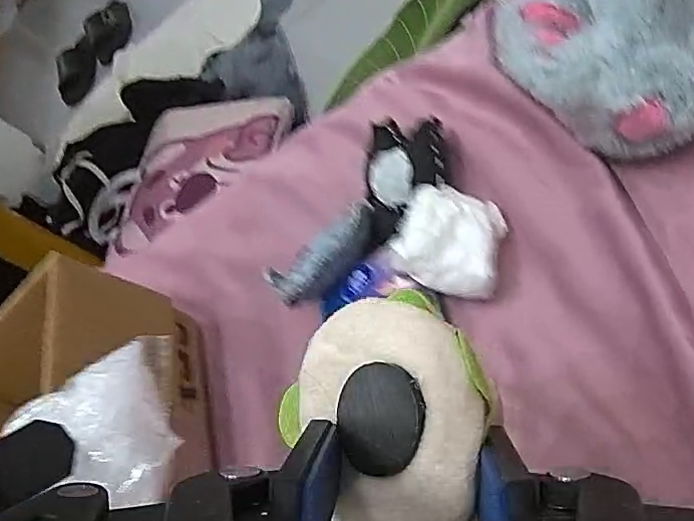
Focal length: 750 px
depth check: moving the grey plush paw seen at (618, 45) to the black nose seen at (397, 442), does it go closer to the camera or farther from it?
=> closer
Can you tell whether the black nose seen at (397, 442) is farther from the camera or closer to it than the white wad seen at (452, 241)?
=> closer
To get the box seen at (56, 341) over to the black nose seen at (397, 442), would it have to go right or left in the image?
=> right
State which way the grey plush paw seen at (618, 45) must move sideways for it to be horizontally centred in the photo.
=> left
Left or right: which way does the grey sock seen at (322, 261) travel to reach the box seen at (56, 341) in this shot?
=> left
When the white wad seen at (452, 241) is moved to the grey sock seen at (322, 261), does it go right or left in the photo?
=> left
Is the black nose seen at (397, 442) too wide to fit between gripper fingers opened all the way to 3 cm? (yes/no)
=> no
